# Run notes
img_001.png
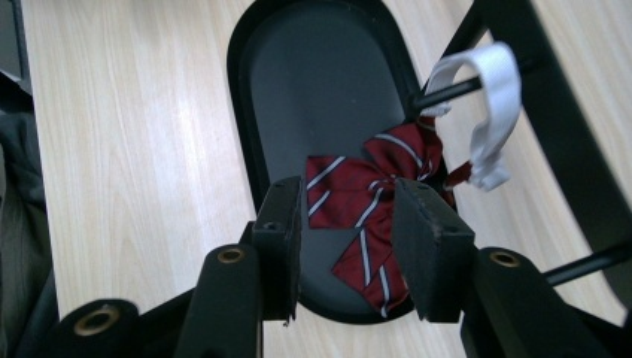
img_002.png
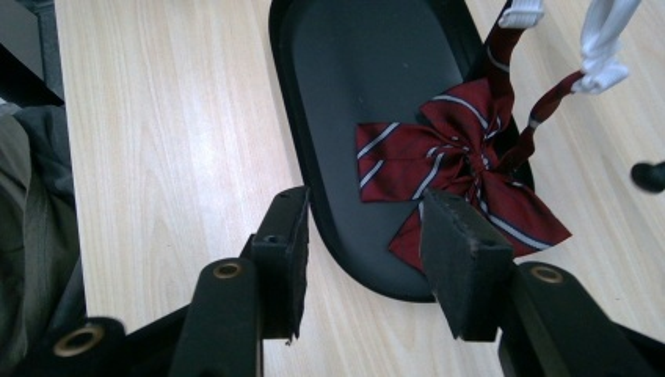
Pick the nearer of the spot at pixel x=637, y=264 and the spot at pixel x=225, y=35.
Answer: the spot at pixel x=637, y=264
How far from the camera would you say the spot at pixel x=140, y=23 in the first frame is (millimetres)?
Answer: 326 mm
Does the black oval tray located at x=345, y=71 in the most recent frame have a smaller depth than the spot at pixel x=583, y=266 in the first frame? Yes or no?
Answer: no
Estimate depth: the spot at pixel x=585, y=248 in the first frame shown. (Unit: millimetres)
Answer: 270 mm
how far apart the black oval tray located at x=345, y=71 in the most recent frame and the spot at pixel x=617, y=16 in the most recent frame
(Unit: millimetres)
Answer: 204 mm
